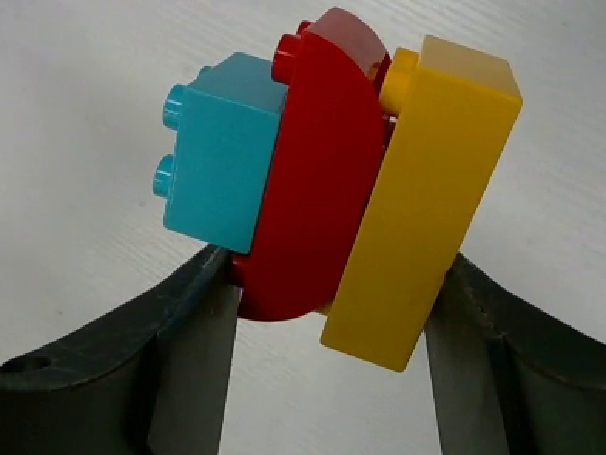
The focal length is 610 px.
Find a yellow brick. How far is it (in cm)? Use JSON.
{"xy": [452, 99], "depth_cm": 10.4}
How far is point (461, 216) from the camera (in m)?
0.112
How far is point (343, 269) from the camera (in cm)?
12.1
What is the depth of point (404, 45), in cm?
26.2
